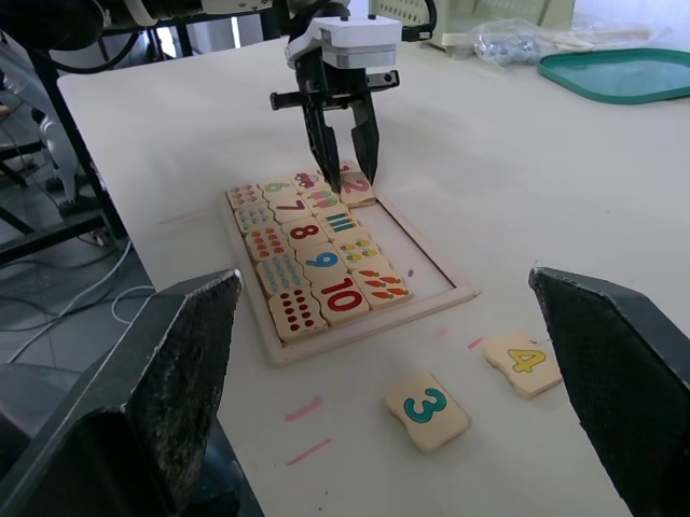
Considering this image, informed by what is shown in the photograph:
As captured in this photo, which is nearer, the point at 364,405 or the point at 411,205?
the point at 364,405

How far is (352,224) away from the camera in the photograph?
12.48 inches

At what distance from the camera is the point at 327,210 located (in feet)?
1.09

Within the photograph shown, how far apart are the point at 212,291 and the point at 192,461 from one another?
1.24 inches

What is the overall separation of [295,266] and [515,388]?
15.1cm

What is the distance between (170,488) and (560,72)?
656 mm

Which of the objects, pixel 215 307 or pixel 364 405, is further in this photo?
pixel 364 405

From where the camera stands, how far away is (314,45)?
298 mm

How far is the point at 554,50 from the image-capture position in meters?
0.60

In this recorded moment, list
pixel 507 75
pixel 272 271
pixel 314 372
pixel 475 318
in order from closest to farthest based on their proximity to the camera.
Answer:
1. pixel 314 372
2. pixel 475 318
3. pixel 272 271
4. pixel 507 75

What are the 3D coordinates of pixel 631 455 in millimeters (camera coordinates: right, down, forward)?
(48, 33, 69)

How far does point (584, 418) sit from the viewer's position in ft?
0.27

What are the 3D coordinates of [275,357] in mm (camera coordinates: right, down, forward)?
(-38, 56, 231)

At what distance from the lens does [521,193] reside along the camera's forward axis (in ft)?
1.14

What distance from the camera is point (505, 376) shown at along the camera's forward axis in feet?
0.71

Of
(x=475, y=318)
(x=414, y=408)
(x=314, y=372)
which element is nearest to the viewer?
(x=414, y=408)

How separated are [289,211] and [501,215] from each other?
165mm

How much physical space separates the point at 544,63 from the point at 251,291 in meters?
0.55

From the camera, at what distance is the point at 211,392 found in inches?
3.20

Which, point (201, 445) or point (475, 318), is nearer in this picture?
point (201, 445)

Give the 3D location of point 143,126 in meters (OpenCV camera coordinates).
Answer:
(-0.235, -0.151, 0.492)

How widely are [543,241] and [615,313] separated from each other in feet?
0.81

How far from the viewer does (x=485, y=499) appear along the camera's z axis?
172mm
